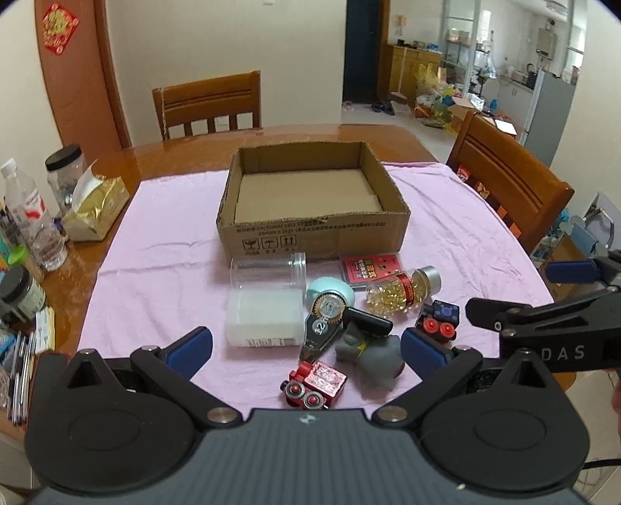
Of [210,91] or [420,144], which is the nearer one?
[420,144]

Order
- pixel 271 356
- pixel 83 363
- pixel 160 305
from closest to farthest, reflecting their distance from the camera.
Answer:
1. pixel 83 363
2. pixel 271 356
3. pixel 160 305

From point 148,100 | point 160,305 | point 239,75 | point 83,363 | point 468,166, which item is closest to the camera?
point 83,363

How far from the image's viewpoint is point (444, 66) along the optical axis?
314.8 cm

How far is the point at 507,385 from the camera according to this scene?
61 millimetres

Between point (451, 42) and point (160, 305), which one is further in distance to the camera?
point (451, 42)

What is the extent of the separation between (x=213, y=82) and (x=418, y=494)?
3.554 feet

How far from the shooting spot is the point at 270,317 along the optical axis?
29.6 cm

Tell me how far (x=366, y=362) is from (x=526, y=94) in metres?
4.94

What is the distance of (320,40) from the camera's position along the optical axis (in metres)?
1.66

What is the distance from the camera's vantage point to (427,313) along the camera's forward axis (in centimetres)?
31.7

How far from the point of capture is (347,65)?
11.006 feet

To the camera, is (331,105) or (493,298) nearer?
(493,298)

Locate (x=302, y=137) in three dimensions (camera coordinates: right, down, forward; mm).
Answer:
(-12, -320, 702)

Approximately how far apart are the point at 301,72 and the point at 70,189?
1.94 m

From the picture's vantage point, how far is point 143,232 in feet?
1.45

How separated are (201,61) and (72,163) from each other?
1.77 meters

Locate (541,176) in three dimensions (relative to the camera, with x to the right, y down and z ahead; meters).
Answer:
(0.486, -0.175, 0.434)

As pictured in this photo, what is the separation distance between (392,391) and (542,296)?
1.016ft

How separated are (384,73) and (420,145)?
3.48 meters

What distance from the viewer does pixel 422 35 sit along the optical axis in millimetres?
2886

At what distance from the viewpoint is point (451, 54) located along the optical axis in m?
2.98

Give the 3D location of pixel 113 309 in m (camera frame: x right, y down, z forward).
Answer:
(-0.272, 0.067, 0.334)
